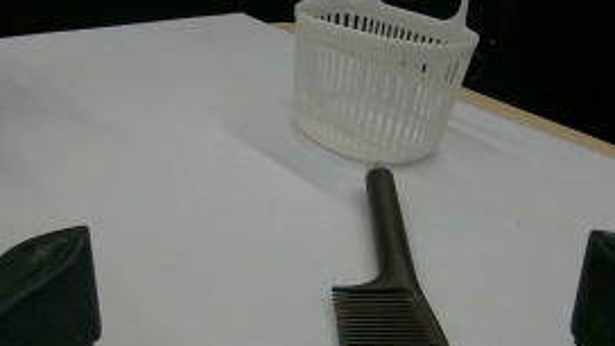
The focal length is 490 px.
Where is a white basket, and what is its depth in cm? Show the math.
Position in the image: (383, 57)
Edges: (297, 54), (471, 54)
Span in the image = 471 - 297 = 174 px
Physical span ≈ 12.4 cm
Distance from the camera = focal length * physical span / span in the image = 490 * 12.4 / 174 = 34.9 cm
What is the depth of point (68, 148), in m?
0.36
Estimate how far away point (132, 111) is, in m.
0.42
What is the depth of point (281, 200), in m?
0.33
